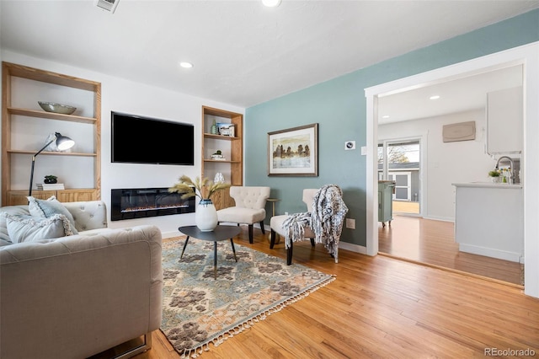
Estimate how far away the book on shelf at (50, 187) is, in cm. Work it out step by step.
Opposite edges: (36, 186), (64, 186)
Real size ≈ 34.8 cm
Size in pixels = 64 − 36 = 28 px
Focal length ≈ 230 px
Depth = focal length × real size ÷ size in pixels = 230 × 34.8 ÷ 28 = 285.9 cm
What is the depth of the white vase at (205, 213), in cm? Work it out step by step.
Opposite edges: (207, 199), (207, 232)
Real size ≈ 35.3 cm
Size in pixels = 232 − 199 = 33 px
Depth = focal length × real size ÷ size in pixels = 230 × 35.3 ÷ 33 = 246.0 cm
